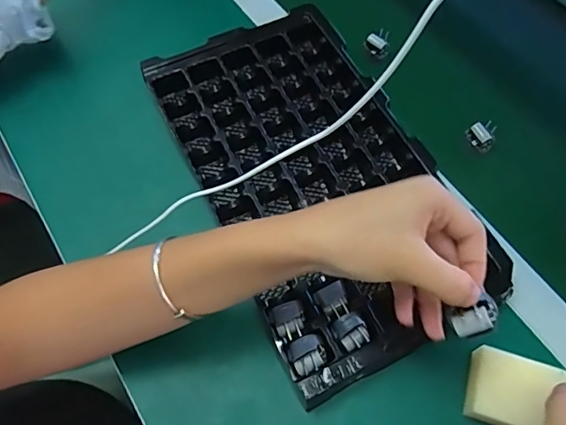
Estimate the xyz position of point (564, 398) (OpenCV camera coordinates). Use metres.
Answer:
(0.181, 0.119, 0.302)

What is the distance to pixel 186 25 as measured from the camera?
1.960 ft

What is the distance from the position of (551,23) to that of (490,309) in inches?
20.37

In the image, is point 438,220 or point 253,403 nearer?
point 438,220

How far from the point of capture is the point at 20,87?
552 mm

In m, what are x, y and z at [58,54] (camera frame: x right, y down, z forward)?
(-0.253, -0.178, 0.548)

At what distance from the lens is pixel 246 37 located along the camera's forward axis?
504 mm

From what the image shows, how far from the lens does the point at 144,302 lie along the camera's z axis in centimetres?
32.0

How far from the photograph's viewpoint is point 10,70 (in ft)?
1.775

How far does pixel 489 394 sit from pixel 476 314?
0.095m

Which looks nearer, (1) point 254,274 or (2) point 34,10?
(1) point 254,274

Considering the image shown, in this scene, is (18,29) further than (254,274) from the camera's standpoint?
Yes

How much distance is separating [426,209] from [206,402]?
0.221m

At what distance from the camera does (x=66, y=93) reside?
57.1cm

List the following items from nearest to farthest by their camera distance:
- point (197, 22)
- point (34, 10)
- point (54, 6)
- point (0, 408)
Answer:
point (0, 408)
point (34, 10)
point (54, 6)
point (197, 22)

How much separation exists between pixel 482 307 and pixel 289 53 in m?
0.335

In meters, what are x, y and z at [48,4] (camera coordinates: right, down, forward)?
(-0.246, -0.219, 0.513)

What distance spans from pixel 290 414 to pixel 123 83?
43.1 cm

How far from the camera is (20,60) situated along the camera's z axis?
53.7 centimetres

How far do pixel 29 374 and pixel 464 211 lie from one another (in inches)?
12.40

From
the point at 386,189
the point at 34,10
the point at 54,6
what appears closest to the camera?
the point at 386,189

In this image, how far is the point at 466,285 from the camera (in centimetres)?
27.6

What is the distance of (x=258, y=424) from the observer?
355 millimetres
